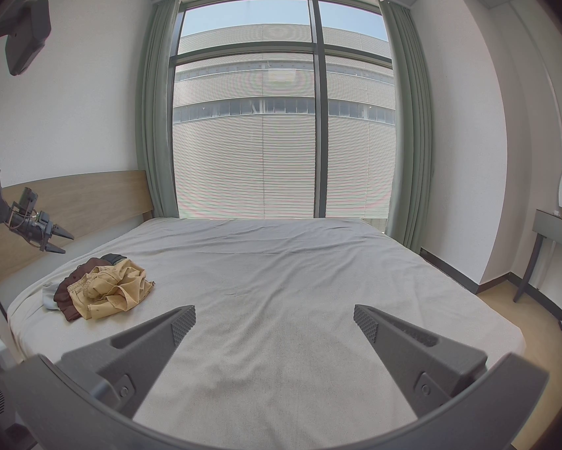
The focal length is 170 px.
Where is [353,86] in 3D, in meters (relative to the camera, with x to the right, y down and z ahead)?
(0.671, -1.252, 1.222)

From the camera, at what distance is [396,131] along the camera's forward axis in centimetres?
125.8

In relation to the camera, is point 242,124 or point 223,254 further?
point 242,124

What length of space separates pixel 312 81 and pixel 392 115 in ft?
2.677

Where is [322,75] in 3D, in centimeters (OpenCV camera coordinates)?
(37.0, -128.5, 116.3)

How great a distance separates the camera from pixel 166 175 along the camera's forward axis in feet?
4.361

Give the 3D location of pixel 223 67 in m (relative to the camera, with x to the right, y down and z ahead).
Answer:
(-0.537, -1.507, 1.209)

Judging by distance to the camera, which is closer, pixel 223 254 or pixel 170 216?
pixel 223 254

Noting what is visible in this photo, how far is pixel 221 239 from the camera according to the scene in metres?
1.000

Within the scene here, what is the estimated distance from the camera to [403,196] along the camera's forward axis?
4.438 feet

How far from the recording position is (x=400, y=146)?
4.102ft

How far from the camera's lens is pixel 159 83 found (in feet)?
3.361

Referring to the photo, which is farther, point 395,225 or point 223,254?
point 395,225

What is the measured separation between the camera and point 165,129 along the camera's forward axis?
3.945 ft

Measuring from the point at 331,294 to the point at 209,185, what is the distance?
1417 millimetres

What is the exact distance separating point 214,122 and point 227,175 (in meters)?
0.512

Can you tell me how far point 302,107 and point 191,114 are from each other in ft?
3.430

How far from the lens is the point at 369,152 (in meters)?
1.385

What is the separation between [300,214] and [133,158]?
5.553ft

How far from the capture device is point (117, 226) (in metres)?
0.987

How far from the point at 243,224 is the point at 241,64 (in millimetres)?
1512
